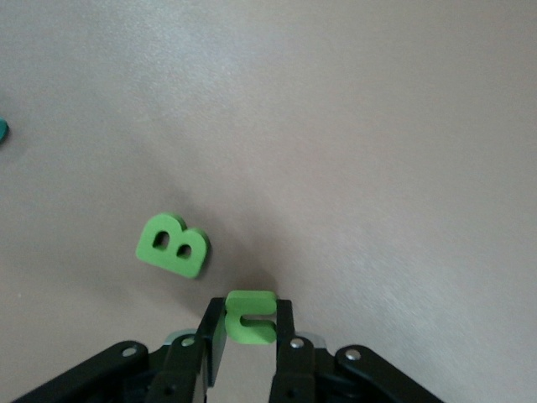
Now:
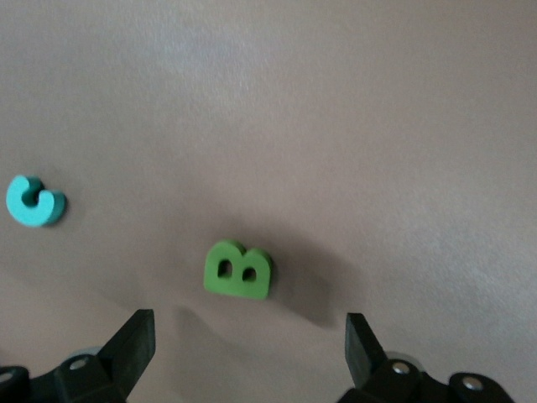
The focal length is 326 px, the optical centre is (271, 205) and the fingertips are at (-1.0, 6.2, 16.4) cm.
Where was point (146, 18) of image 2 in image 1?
out of view
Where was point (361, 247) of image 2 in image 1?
[296, 250]
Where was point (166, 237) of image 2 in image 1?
[109, 195]
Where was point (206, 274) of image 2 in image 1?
[141, 242]
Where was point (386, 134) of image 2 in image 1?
[343, 153]
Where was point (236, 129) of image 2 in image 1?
[207, 110]
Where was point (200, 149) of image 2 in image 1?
[167, 118]
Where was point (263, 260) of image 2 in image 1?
[201, 240]
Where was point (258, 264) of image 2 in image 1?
[195, 243]
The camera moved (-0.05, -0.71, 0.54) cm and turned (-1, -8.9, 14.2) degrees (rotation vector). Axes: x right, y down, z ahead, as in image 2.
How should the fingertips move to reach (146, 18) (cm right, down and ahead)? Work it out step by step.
Same point in image 1: out of view, so can't triangulate
Depth ≈ 14.9 cm
Right of the camera = (x − centre x) × depth / focal length = (146 − 271) × 14.9 / 326 = -5.7 cm
Down from the camera = (y − centre y) × depth / focal length = (18 − 205) × 14.9 / 326 = -8.5 cm
Offset = (right, down, depth) − fingertips = (-5.7, -8.5, 14.9) − (-1.0, 6.2, 16.4) = (-4.7, -14.7, -1.5) cm
If I closed now, would that point be between the fingertips? no
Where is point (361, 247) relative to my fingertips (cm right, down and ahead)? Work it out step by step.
Same point in image 1: (296, 250)
Lens distortion: small
Without the rotation = (296, 250) rotated by (1, 8.9, -14.2) degrees = (357, 231)
Parallax in y = 231 − 247 = -16 px
Pixels from centre = 231 − 205 = 26 px
Depth = (focal length × move down − pixels from centre × move ahead) / parallax = (326 × (-0.71) − 26 × 0.54) / (-16) = (-231.46 − 14.04) / (-16) = -245.5 / (-16) = 15.3 cm
Right of the camera = (x − centre x) × depth / focal length = (361 − 271) × 15.3 / 326 = 4.2 cm
Down from the camera = (y − centre y) × depth / focal length = (247 − 205) × 15.3 / 326 = 2.0 cm
Offset = (right, down, depth) − fingertips = (4.2, 2.0, 15.3) − (-1.0, 6.2, 16.4) = (5.2, -4.2, -1.1) cm
If I closed now, would that point be between the fingertips? no
